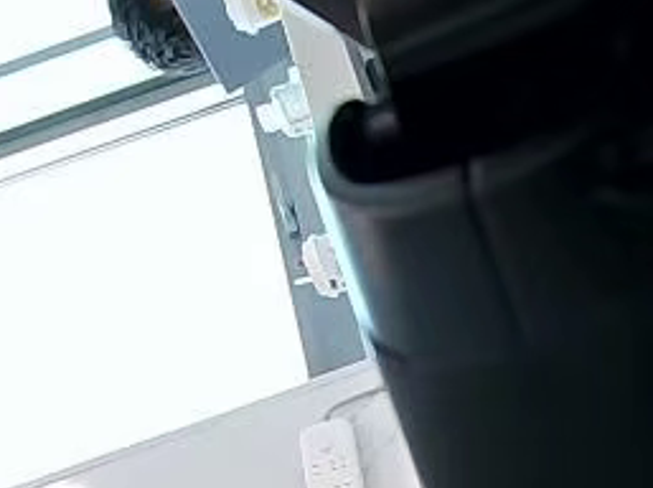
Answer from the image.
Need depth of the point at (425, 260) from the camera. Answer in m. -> 0.049
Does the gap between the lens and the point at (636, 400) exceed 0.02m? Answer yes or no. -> yes
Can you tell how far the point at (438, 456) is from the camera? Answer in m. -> 0.052
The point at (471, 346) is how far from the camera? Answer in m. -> 0.049
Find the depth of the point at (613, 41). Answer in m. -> 0.046
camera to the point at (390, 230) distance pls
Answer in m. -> 0.050
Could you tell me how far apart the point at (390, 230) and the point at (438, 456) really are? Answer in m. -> 0.016
